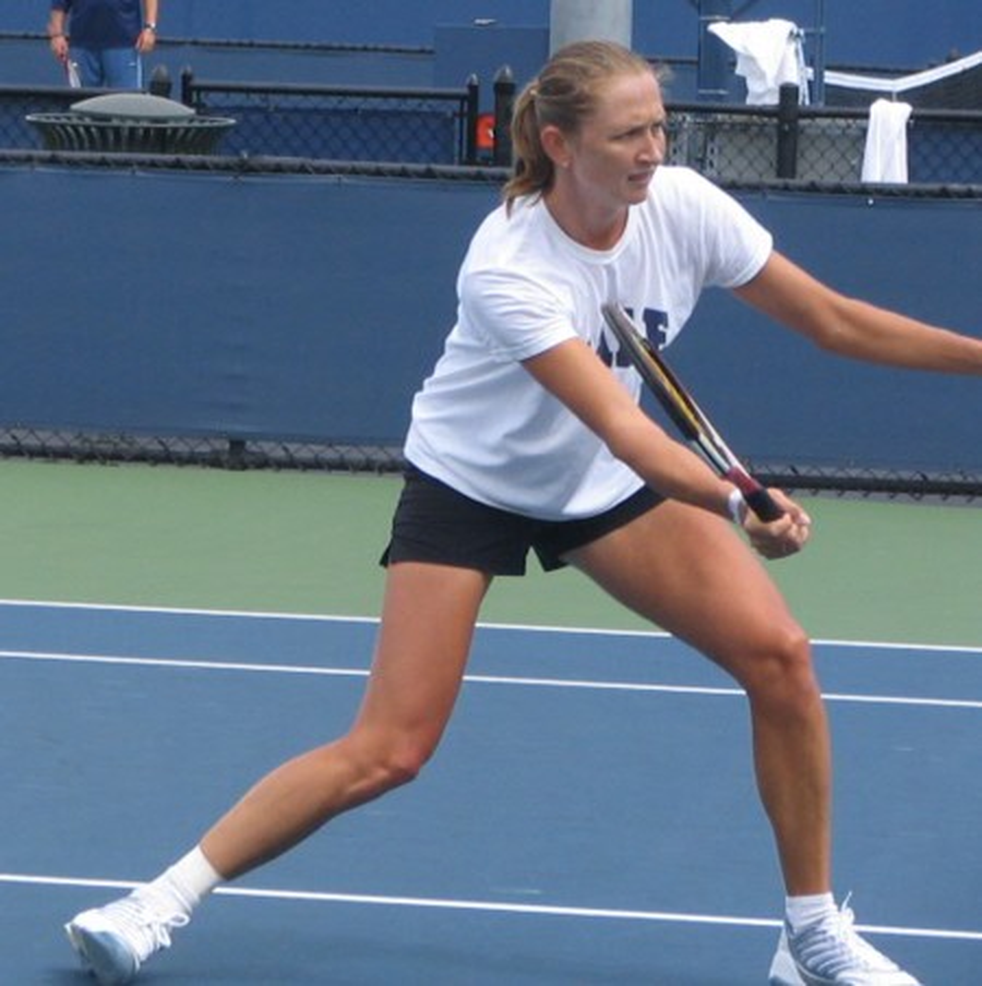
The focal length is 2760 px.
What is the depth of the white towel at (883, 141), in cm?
1288.3
